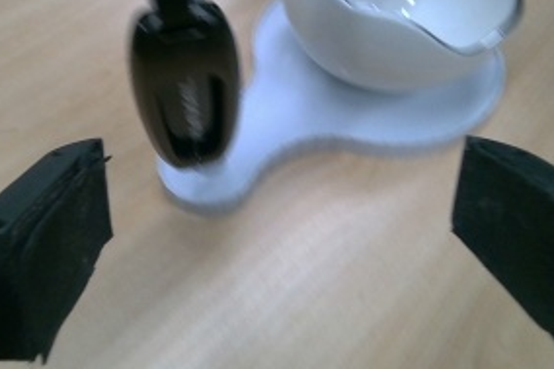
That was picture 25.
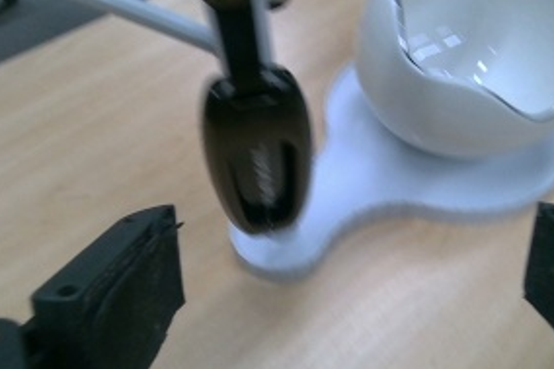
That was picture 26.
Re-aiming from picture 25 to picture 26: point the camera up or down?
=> Up.
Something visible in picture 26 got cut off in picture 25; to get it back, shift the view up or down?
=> Up.
